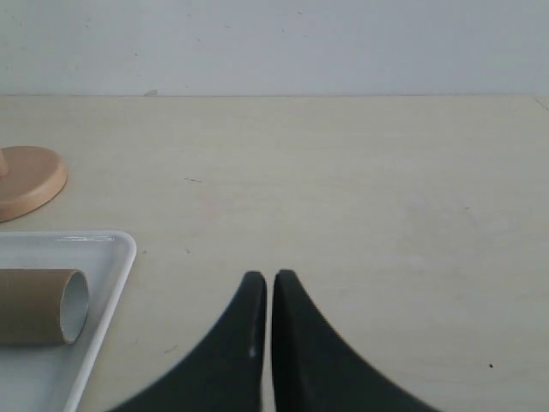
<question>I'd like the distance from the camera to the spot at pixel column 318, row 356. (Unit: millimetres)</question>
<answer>Estimated at 76 mm.</answer>
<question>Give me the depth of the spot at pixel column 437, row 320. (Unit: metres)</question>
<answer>0.322 m, roughly.</answer>
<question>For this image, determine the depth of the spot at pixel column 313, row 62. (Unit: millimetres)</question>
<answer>About 640 mm from the camera.</answer>
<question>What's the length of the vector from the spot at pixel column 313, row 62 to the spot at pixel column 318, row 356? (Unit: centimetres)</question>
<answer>About 60.9 cm.</answer>
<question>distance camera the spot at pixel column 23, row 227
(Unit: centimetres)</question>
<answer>It's 42.3 cm away.</answer>
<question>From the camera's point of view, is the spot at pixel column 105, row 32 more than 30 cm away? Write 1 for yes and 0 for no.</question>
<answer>1</answer>
